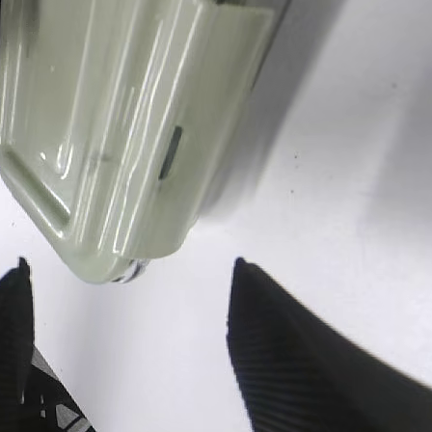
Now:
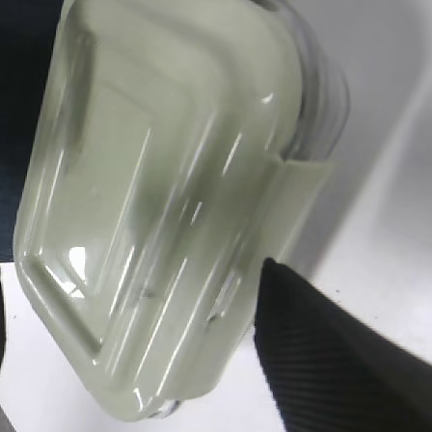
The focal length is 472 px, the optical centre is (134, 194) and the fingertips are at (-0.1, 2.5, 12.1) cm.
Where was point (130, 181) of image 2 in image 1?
[83, 50]
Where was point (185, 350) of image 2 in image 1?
[143, 209]
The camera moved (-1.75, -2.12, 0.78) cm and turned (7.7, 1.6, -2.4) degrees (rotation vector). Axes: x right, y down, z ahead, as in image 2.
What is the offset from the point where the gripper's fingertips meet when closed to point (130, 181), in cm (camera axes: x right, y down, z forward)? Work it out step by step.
In image 1: (83, 50)
Lens distortion: small
Corrected for the turn = (83, 50) rotated by (-7.7, -1.6, 2.4) degrees = (76, 114)
Parallax in y = 114 − 181 = -67 px
Pixels from centre = 114 − 194 = -80 px
Depth = (focal length × move down − pixels from centre × move ahead) / parallax = (472 × (-2.12) − (-80) × 0.78) / (-67) = (-1000.64 − (-62.4)) / (-67) = -938.24 / (-67) = 14.0 cm
Right of the camera = (x − centre x) × depth / focal length = (130 − 134) × 14.0 / 472 = -0.1 cm
Down from the camera = (y − centre y) × depth / focal length = (181 − 194) × 14.0 / 472 = -0.4 cm
From the fingertips = (right, down, depth) − fingertips = (-0.1, -0.4, 14.0) − (-0.1, 2.5, 12.1) = (0.0, -2.9, 1.9) cm
Between the fingers? no
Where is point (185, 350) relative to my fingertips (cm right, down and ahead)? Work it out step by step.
In image 1: (143, 209)
Lens distortion: small
Corrected for the turn = (143, 209) rotated by (-7.7, -1.6, 2.4) degrees = (128, 273)
Parallax in y = 273 − 350 = -77 px
Pixels from centre = 273 − 194 = 79 px
Depth = (focal length × move down − pixels from centre × move ahead) / parallax = (472 × (-2.12) − 79 × 0.78) / (-77) = (-1000.64 − 61.62) / (-77) = -1062.26 / (-77) = 13.8 cm
Right of the camera = (x − centre x) × depth / focal length = (185 − 134) × 13.8 / 472 = 1.5 cm
Down from the camera = (y − centre y) × depth / focal length = (350 − 194) × 13.8 / 472 = 4.6 cm
From the fingertips = (right, down, depth) − fingertips = (1.5, 4.6, 13.8) − (-0.1, 2.5, 12.1) = (1.6, 2.1, 1.7) cm
Between the fingers? no
